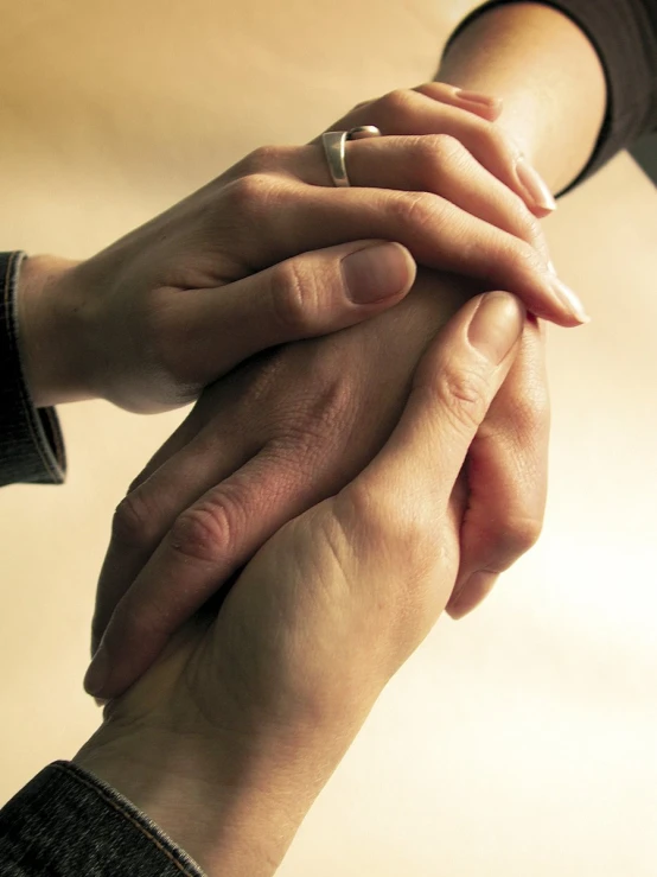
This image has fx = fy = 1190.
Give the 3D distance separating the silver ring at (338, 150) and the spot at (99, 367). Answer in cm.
~9.3 centimetres
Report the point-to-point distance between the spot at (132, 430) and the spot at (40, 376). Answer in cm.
Approximately 11.2 centimetres.
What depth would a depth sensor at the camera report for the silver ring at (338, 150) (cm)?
It's about 33.0 centimetres away.
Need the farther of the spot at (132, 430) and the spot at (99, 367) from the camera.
It would be the spot at (132, 430).
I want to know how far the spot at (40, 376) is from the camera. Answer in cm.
Depth: 36.3 centimetres.
